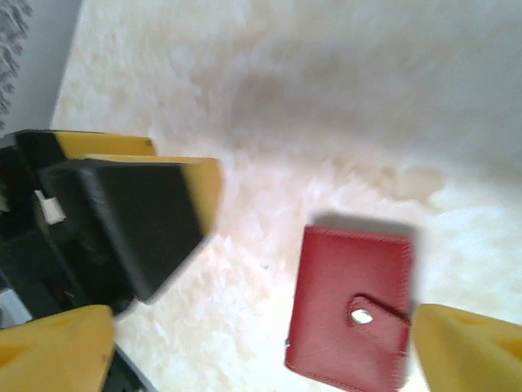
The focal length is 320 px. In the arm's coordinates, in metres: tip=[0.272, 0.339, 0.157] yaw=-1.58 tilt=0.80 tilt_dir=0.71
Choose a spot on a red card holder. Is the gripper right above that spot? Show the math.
Red card holder: at (351, 314)
Where the gripper would land: (379, 274)
Gap right in the picture ≈ -0.020 m
Gap up in the picture ≈ -0.027 m
Picture right, in the arm's axes = (cos(yaw), sin(yaw)) = (cos(-1.58), sin(-1.58)) = (-0.009, -1.000)
Picture up, in the arm's axes = (-sin(yaw), cos(yaw)) = (1.000, -0.009)
Move = gap right * picture right + gap up * picture up = -0.020 * (-0.009, -1.000) + (-0.027) * (1.000, -0.009) = (-0.027, 0.020) m
New position = tip + move = (0.272, 0.339) + (-0.027, 0.020) = (0.245, 0.359) m
Distance to move = sqrt((-0.027)^2 + 0.020^2) = 0.034 m
Lined up (within 0.02 m)? 0.034 >= 0.02, so no
